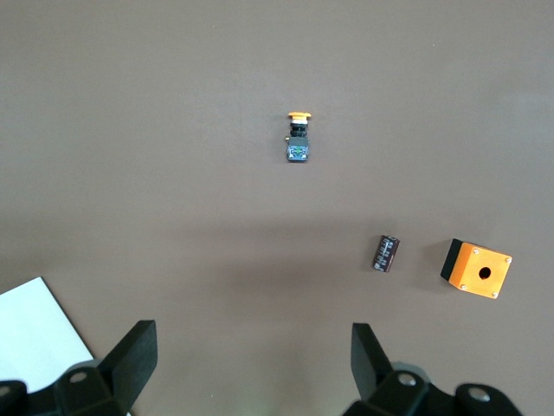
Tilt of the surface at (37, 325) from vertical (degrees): 0
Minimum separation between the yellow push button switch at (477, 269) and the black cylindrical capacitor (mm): 103
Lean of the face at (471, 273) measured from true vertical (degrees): 88
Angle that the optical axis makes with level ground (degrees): 82
